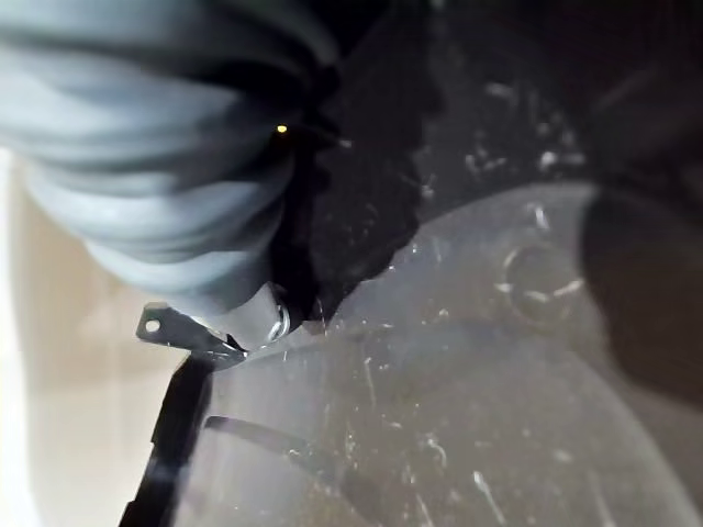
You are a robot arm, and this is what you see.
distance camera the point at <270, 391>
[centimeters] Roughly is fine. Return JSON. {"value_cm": 13}
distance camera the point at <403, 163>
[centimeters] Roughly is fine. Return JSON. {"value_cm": 8}
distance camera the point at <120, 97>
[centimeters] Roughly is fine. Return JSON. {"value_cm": 5}
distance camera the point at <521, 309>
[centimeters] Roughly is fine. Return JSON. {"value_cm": 7}
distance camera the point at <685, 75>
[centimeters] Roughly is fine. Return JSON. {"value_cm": 5}
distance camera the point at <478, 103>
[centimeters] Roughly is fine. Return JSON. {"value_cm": 6}
